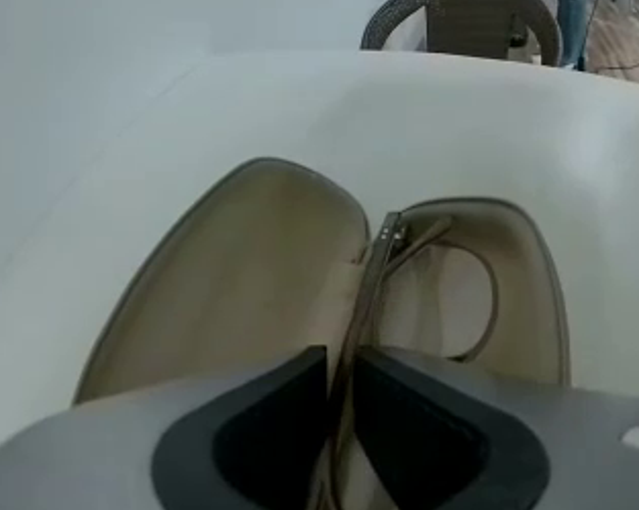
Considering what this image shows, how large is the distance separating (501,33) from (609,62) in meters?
1.12

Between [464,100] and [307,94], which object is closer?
[464,100]

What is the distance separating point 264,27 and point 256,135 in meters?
0.36

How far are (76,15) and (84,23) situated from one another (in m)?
0.01

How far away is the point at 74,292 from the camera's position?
7.87 inches

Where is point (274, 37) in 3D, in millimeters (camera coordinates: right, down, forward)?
(-89, -391, 471)

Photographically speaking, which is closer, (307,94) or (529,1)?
(307,94)

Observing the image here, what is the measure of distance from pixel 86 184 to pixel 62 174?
44mm

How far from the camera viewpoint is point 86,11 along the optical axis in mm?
218

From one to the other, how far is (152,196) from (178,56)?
0.24m

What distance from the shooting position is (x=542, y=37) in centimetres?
55.0

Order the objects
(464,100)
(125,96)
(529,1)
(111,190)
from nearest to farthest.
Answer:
(464,100) < (111,190) < (125,96) < (529,1)

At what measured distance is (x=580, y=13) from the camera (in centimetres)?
81.2

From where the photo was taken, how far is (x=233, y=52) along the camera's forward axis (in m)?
0.41

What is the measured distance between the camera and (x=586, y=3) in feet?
2.54

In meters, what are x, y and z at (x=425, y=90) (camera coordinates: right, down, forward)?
(0.085, -0.131, 0.215)

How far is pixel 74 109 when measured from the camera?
256mm

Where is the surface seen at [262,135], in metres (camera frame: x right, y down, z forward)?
(-0.047, -0.095, 0.234)

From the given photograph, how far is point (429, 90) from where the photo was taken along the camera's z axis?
0.21 meters

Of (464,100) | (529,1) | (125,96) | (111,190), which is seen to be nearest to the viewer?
(464,100)

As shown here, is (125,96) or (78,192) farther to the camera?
(125,96)

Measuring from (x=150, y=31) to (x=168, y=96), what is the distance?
0.09 metres

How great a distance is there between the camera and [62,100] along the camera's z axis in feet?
0.79
